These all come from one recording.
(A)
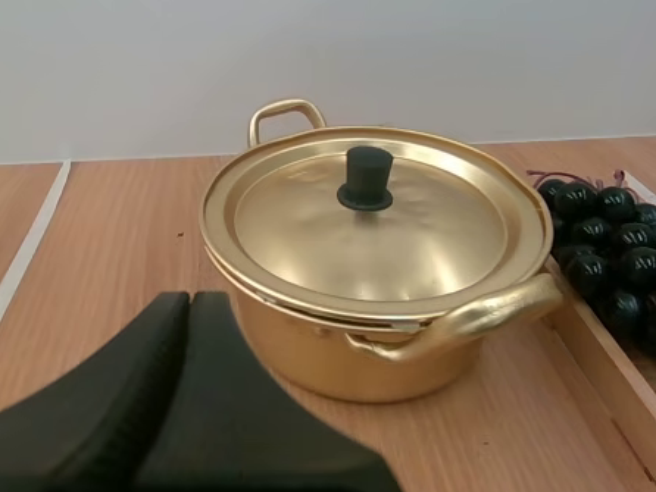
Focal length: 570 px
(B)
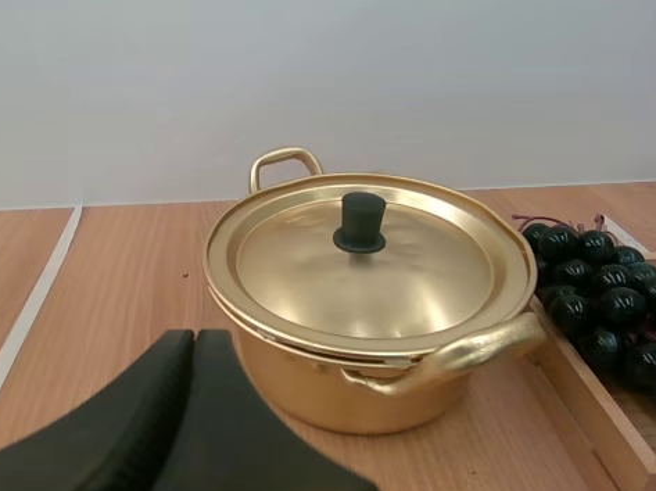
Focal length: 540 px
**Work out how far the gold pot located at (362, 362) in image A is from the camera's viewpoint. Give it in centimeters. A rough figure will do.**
24cm.

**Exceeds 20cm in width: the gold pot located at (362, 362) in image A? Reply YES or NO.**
NO.

